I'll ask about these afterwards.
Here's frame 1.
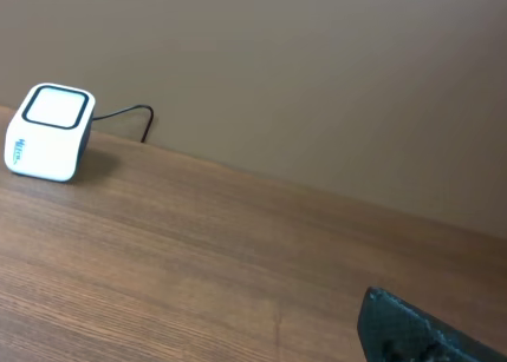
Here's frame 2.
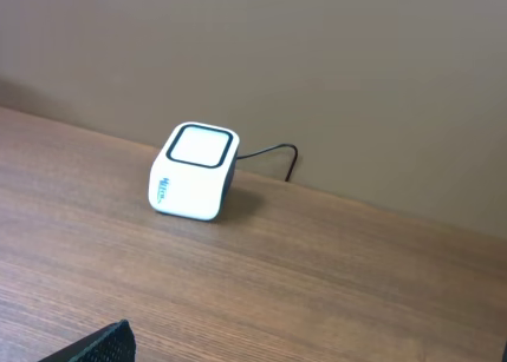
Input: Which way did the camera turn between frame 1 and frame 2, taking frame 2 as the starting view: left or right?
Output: right
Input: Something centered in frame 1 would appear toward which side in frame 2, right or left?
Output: right
